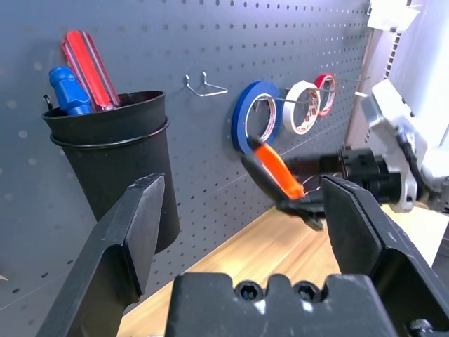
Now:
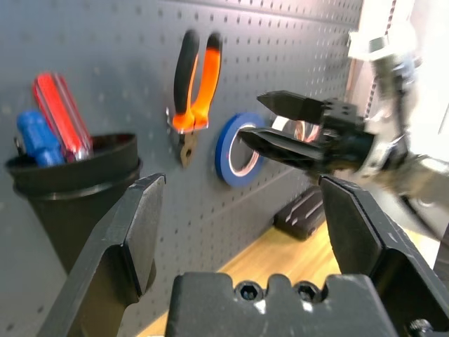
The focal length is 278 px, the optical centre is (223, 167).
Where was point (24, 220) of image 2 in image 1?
[54, 176]
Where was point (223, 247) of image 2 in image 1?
[236, 215]
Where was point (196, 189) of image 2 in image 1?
[212, 156]
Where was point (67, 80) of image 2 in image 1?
[93, 38]
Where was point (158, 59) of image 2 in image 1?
[179, 21]
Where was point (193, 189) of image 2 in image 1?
[209, 155]
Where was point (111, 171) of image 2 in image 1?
[143, 123]
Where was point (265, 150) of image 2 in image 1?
moved
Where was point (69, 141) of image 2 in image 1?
[98, 96]
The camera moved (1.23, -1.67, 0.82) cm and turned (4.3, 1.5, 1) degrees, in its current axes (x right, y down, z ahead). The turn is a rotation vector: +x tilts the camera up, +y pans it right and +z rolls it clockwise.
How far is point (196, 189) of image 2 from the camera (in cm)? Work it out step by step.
In image 1: (212, 156)
Lens distortion: small
Corrected for the turn = (212, 156) rotated by (-4.3, -1.5, -1) degrees = (205, 177)
Shift in y = 177 - 189 = -12 px
Pixels from centre = 177 - 167 = 10 px
Depth = (focal length * move down - pixels from centre * move ahead) / shift = (278 * (-1.67) - 10 * 0.82) / (-12) = (-464.26 - 8.2) / (-12) = -472.46 / (-12) = 39.4 cm
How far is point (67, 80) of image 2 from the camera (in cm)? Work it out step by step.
In image 1: (93, 38)
Lens distortion: small
Corrected for the turn = (93, 38) rotated by (-4.3, -1.5, -1) degrees = (86, 63)
Shift in x = 86 - 67 = 19 px
Pixels from centre = 86 - 223 = -137 px
Depth = (focal length * move right - pixels from centre * move ahead) / shift = (278 * 1.23 - (-137) * 0.82) / 19 = (341.94 - (-112.34)) / 19 = 454.28 / 19 = 23.9 cm
